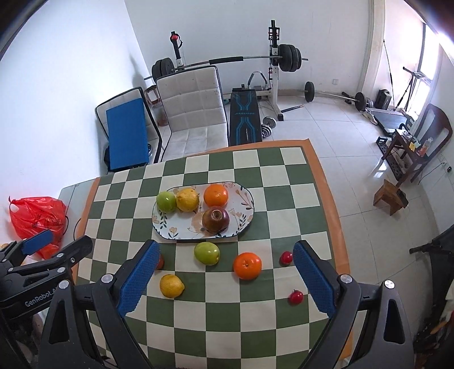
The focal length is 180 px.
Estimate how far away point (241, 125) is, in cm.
154.0
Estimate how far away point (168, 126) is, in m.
1.982
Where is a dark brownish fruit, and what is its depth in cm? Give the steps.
Location: (216, 219)
Edge pixels: (203, 226), (227, 213)
Size in the image = √((227 - 203)² + (226 - 213)²) = 27 px
Actual size ≈ 6.4 cm
Depth = focal length × actual size / size in the image = 180 × 6.4 / 27 = 42.7 cm
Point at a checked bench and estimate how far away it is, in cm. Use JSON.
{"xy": [284, 176], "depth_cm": 50.4}
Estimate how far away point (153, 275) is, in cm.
39.7
